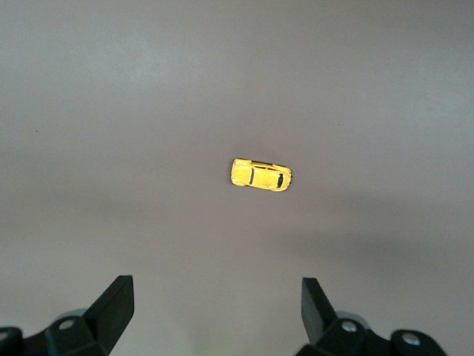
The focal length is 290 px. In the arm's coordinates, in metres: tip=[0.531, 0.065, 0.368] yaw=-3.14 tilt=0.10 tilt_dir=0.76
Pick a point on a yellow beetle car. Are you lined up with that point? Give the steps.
Yellow beetle car: at (252, 173)
Spot straight below the gripper: (245, 176)
Gap right in the image ≈ 0.013 m
Gap up in the image ≈ 0.005 m
Image right, in the arm's axes = (cos(yaw), sin(yaw)) = (cos(-3.14), sin(-3.14)) = (-1.000, -0.002)
Image up, in the arm's axes = (-sin(yaw), cos(yaw)) = (0.002, -1.000)
Move = gap right * image right + gap up * image up = 0.013 * (-1.000, -0.002) + 0.005 * (0.002, -1.000) = (-0.013, -0.005) m
Goal = tip + move = (0.531, 0.065) + (-0.013, -0.005) = (0.518, 0.060) m
Length of the move = sqrt((-0.013)^2 + (-0.005)^2) = 0.014 m
Lined up (within 0.02 m)? 0.014 < 0.02, so yes
